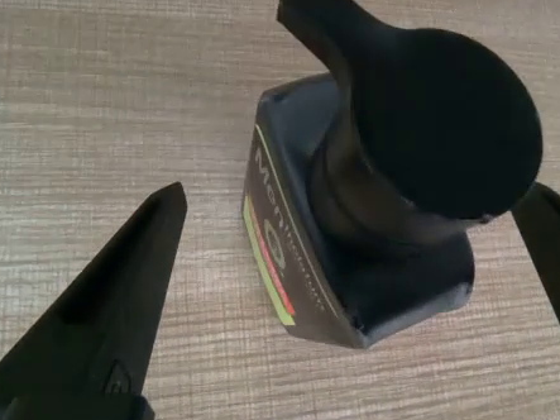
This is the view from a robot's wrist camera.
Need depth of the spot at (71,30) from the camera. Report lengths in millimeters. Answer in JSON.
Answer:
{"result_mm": 201}
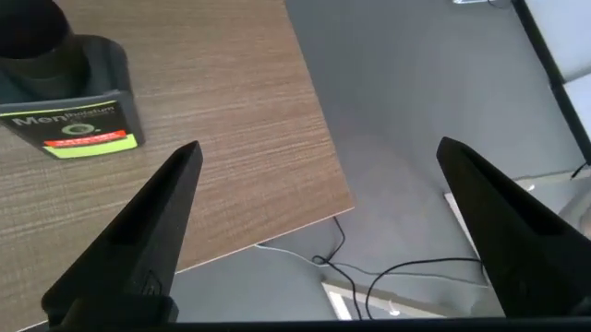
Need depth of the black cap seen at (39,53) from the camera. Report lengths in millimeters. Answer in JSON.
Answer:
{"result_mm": 115}
